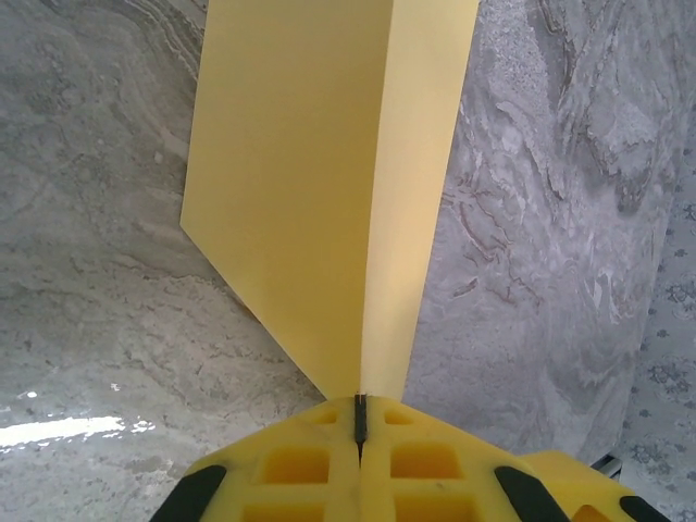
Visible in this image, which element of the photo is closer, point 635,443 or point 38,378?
point 38,378

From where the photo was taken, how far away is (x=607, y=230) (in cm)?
39.7

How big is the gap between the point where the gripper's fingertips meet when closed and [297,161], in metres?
0.060

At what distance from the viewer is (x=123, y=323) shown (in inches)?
4.78

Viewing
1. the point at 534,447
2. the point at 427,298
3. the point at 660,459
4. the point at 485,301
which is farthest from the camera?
the point at 660,459

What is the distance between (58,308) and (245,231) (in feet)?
0.173

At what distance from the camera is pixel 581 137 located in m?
0.322

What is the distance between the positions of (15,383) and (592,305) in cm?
43.1

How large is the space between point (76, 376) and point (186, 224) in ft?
0.168

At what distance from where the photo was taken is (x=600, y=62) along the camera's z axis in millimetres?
325

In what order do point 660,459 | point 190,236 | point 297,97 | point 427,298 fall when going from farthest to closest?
point 660,459
point 427,298
point 190,236
point 297,97

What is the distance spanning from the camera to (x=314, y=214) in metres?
0.096

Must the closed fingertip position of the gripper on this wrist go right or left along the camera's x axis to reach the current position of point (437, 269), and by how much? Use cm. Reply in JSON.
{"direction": "right", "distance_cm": 4.3}

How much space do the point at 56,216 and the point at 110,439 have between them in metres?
0.066

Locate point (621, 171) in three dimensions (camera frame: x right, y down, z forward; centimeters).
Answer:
(25.3, -8.5, 39.9)

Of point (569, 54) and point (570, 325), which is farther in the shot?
point (570, 325)

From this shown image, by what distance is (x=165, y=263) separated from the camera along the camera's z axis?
0.416ft

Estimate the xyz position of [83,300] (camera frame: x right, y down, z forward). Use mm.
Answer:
(-73, 10, 114)

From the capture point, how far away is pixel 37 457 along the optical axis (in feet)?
0.368

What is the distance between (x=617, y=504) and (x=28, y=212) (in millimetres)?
176

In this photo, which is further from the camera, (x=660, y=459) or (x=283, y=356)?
(x=660, y=459)

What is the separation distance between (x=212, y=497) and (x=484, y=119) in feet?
0.733

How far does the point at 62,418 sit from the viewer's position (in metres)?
0.115

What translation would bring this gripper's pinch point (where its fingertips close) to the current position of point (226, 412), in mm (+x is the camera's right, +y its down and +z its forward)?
(-46, 18, 57)

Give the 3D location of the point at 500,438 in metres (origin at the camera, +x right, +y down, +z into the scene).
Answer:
(0.108, 0.130, 0.312)

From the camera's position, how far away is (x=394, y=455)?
66 mm

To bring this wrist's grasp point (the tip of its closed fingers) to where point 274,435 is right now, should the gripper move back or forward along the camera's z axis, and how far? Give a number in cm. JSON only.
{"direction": "back", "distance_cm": 2.2}
